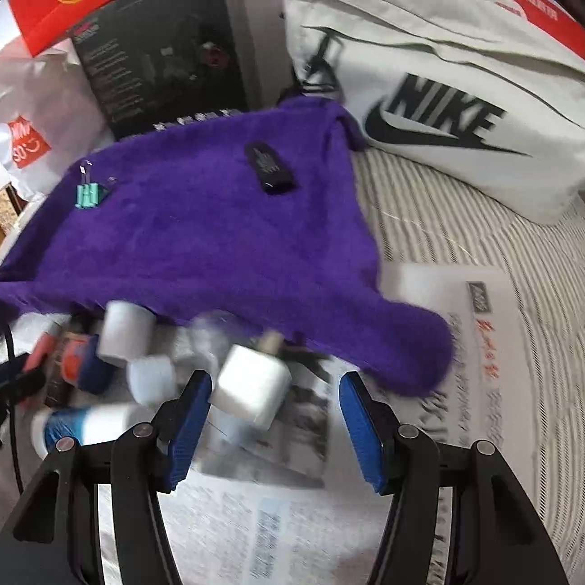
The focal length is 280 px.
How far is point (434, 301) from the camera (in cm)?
13.6
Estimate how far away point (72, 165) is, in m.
0.254
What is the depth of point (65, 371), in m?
0.130
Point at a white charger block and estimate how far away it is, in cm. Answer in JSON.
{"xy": [254, 380], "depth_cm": 11.2}
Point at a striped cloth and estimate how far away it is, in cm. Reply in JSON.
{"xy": [424, 216], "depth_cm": 17.4}
